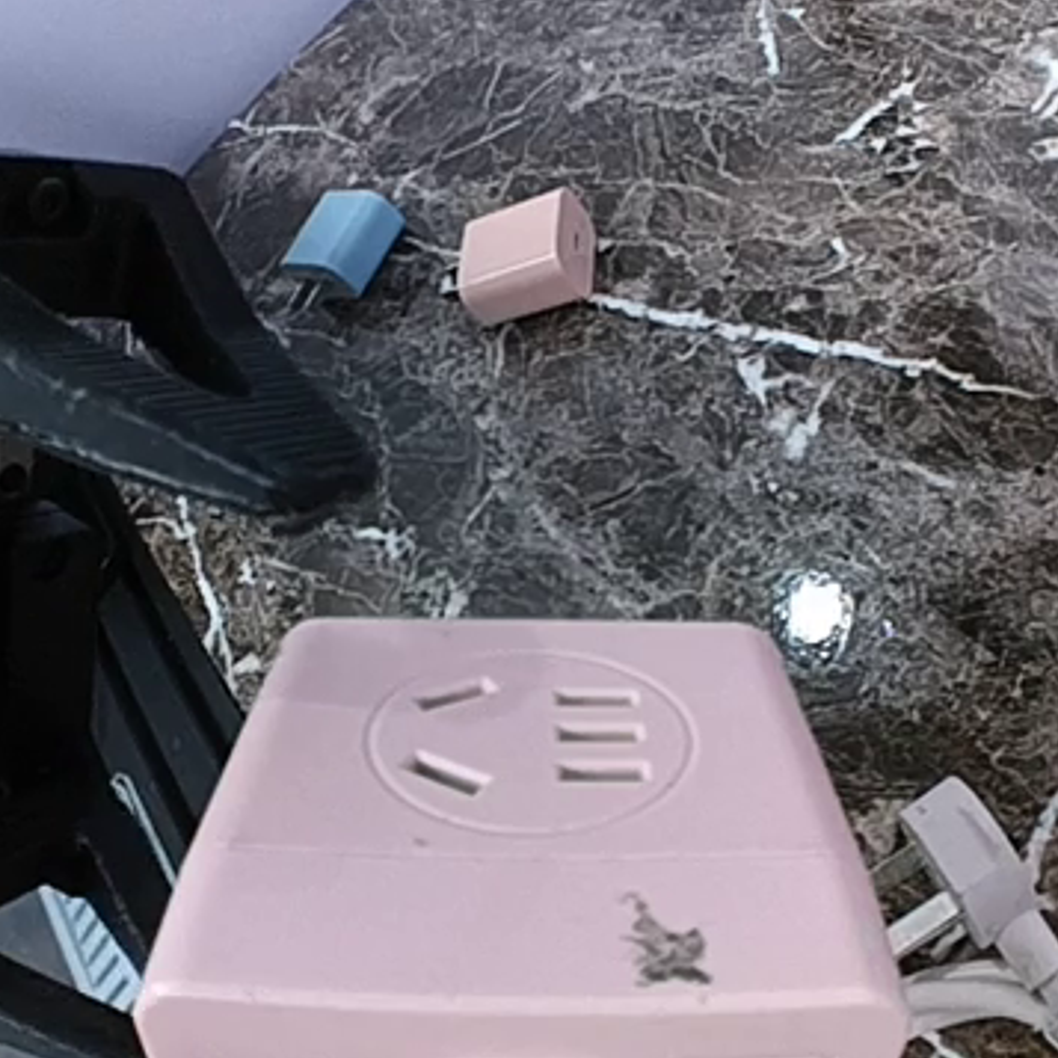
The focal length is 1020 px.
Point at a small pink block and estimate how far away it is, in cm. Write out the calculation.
Pixel: (531, 250)
Opposite edges: (459, 281), (594, 236)
Span in pixels = sqrt((594 - 459)**2 + (281 - 236)**2) = 142 px
Actual span ~ 5.2 cm
Distance = focal length * actual span / span in pixels = 1020 * 5.2 / 142 = 37.4 cm
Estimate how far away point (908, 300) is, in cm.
28.6
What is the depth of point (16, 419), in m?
0.088
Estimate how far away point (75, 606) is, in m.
0.166
